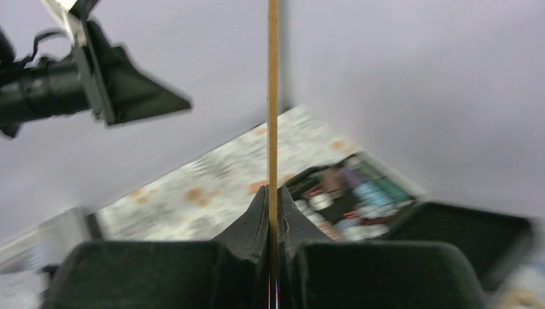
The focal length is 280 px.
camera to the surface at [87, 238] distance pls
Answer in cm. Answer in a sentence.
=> The distance from the camera to the surface at [87, 238] is 68.2 cm.
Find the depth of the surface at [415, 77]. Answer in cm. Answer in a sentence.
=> The surface at [415, 77] has a depth from the camera of 58.7 cm.
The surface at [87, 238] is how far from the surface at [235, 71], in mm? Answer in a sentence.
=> The real-world distance between the surface at [235, 71] and the surface at [87, 238] is approximately 593 mm.
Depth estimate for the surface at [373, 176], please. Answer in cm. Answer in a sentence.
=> The surface at [373, 176] appears at a camera distance of 68.3 cm.
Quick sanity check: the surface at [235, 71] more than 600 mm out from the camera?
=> Yes
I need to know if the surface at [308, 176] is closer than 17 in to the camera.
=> No
